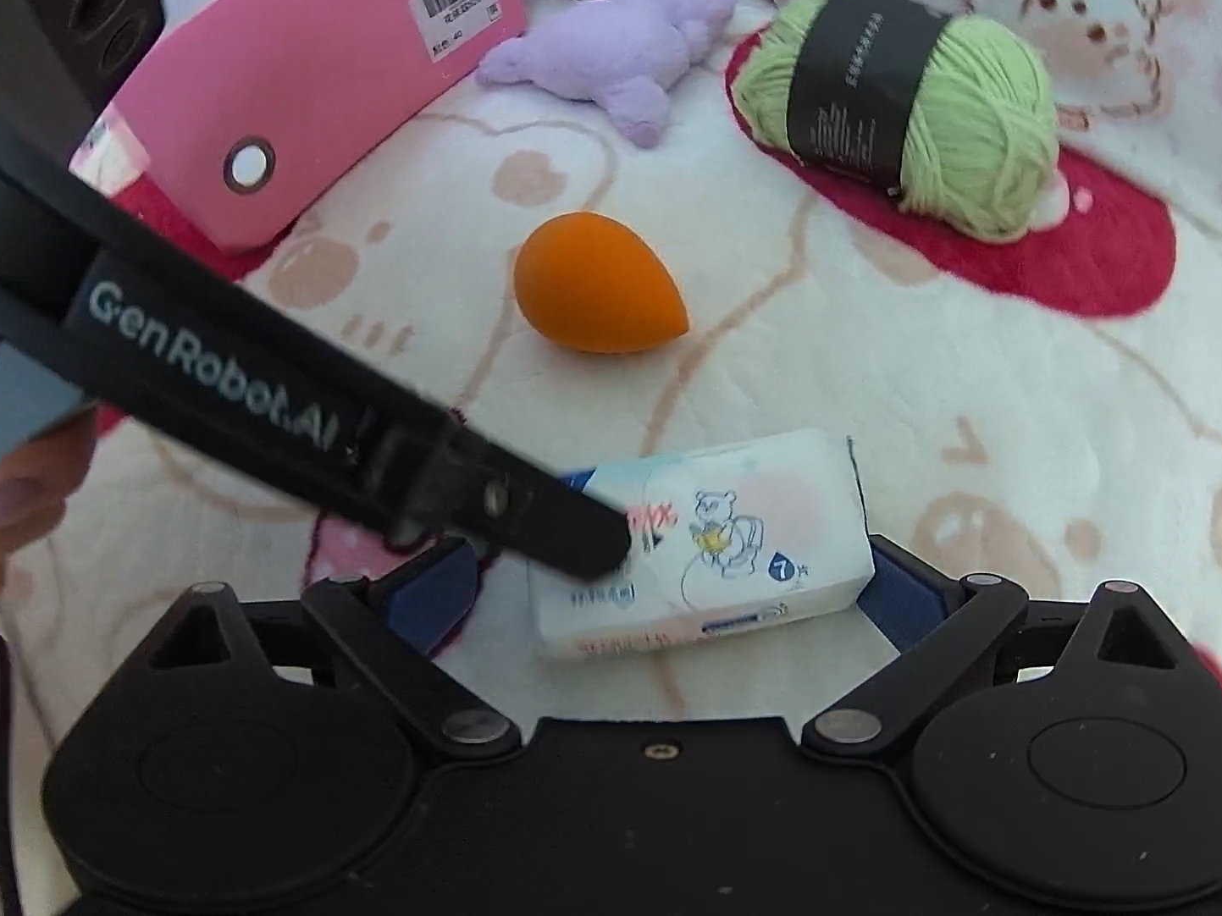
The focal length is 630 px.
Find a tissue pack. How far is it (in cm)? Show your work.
Position in the image: (752, 535)
Edges: (680, 455), (712, 636)
Apparent span = sqrt((712 - 680)^2 + (636 - 455)^2) = 184 px
Physical span: about 4.1 cm
Distance = focal length * physical span / apparent span = 630 * 4.1 / 184 = 14.0 cm
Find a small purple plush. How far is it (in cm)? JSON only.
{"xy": [621, 50], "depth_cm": 23.2}
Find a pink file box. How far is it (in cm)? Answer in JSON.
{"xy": [343, 8], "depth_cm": 20.7}
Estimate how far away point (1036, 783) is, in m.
0.041
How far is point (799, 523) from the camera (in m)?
0.129
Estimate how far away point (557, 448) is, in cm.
17.7
